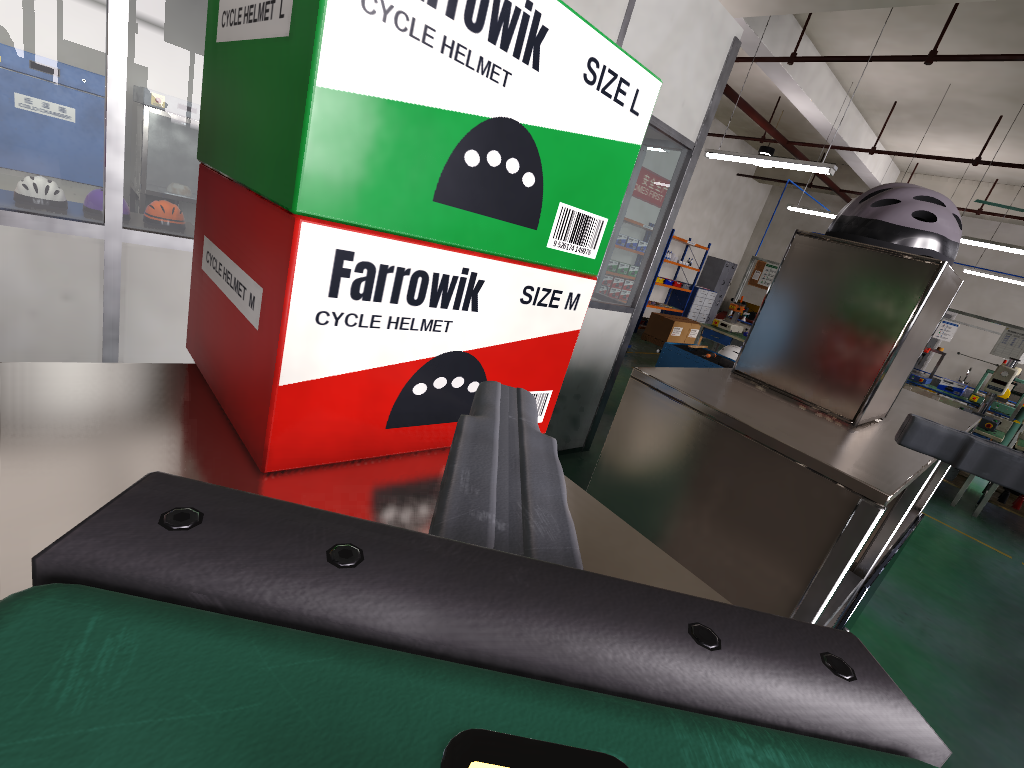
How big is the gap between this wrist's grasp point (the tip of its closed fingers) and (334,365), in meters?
0.205

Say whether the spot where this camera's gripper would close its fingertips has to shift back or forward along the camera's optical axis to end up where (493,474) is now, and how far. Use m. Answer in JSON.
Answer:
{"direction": "back", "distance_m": 0.069}

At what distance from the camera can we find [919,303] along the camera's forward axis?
98.7 centimetres

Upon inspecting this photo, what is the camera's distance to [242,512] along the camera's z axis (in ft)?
0.219

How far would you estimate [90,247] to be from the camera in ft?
4.775

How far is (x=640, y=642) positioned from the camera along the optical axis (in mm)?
65

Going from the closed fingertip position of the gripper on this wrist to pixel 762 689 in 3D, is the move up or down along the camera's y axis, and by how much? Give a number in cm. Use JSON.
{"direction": "down", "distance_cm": 2.8}

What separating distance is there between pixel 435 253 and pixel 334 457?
0.173m

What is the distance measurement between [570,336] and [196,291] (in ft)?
1.180

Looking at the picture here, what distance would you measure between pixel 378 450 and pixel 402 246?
0.166 meters

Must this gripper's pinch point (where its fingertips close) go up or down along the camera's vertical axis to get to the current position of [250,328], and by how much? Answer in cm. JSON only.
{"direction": "up", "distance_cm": 5.1}

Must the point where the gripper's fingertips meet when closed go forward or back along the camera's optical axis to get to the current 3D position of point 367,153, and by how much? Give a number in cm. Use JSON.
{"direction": "forward", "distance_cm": 11.8}

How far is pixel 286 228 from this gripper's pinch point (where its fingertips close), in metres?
0.208

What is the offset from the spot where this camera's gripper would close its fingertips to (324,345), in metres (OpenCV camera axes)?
(-0.123, -0.037, 0.153)

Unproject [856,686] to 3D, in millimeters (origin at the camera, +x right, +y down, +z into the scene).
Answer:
(48, 42, 69)

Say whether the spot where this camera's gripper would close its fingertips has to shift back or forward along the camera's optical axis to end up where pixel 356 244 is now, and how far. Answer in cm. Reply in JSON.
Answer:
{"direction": "forward", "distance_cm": 13.8}

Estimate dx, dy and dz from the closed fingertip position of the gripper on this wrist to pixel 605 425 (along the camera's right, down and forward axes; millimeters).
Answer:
(828, 354, 4198)

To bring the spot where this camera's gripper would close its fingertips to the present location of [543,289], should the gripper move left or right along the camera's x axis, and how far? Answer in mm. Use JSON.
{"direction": "right", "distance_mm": 33}

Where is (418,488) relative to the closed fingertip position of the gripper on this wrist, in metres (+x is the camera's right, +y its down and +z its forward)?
(-0.069, 0.070, 0.204)

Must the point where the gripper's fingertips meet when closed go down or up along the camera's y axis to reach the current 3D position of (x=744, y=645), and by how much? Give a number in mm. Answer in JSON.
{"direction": "down", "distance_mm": 26}
